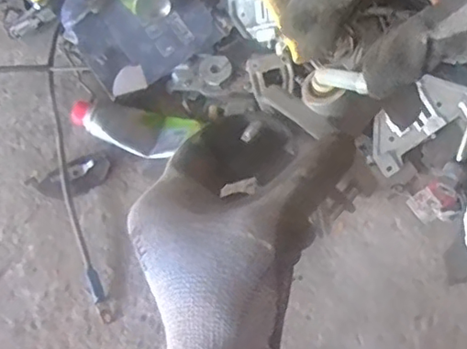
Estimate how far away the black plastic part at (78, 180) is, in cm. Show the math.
Edges: (36, 190), (111, 160)
Actual span ≈ 11.8 cm
Apparent span = √((111 - 36)² + (190 - 160)²) = 81 px
Focal length ≈ 590 px
Depth = focal length · actual span / apparent span = 590 · 11.8 / 81 = 86.0 cm
